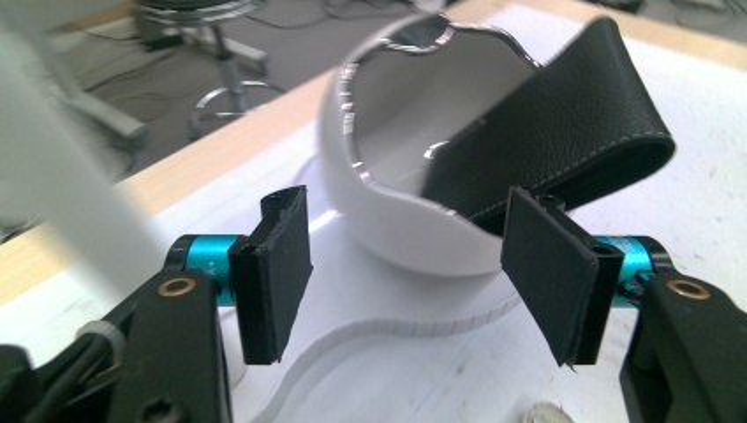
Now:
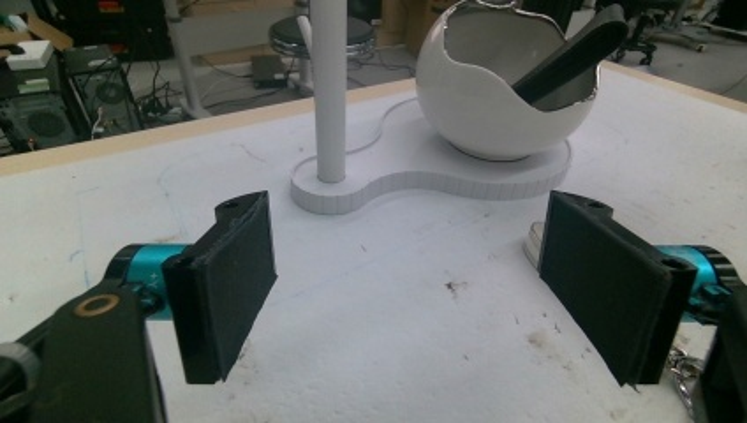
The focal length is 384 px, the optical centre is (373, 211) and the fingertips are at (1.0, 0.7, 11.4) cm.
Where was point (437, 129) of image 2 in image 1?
[362, 243]
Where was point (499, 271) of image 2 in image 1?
out of view
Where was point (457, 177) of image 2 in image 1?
[403, 319]
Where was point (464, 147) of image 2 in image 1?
[399, 264]
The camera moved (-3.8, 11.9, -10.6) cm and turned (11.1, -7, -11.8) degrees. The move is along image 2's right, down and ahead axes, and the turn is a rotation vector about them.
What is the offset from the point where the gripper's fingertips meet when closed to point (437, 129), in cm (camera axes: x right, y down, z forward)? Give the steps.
Same point in image 1: (362, 243)
Lens distortion: small
Corrected for the turn = (362, 243) rotated by (-11.1, 7, 11.8) degrees = (395, 322)
Disparity in y = 322 - 129 = 193 px
Pixels from centre = 322 - 211 = 111 px
Depth = (focal length * move down - pixels from centre * move ahead) / disparity = (384 * 11.9 - 111 * (-10.6)) / 193 = (4569.6 - (-1176.6)) / 193 = 5746.2 / 193 = 29.8 cm
Right of the camera = (x - centre x) * depth / focal length = (437 - 373) * 29.8 / 384 = 5.0 cm
Down from the camera = (y - centre y) * depth / focal length = (129 - 211) * 29.8 / 384 = -6.4 cm
From the fingertips = (right, down, depth) - fingertips = (5.0, -6.4, 29.8) - (1.0, 0.7, 11.4) = (4.0, -7.1, 18.4) cm
Would the fingertips close on that exact spot? no
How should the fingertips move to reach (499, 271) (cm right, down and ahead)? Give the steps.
Same point in image 1: out of view, so can't triangulate
Depth by eye ≈ 22.8 cm
Right of the camera = (x - centre x) * depth / focal length = (499 - 373) * 22.8 / 384 = 7.5 cm
Down from the camera = (y - centre y) * depth / focal length = (271 - 211) * 22.8 / 384 = 3.6 cm
From the fingertips = (right, down, depth) - fingertips = (7.5, 3.6, 22.8) - (1.0, 0.7, 11.4) = (6.5, 2.9, 11.4) cm
Would the fingertips close on that exact spot? no
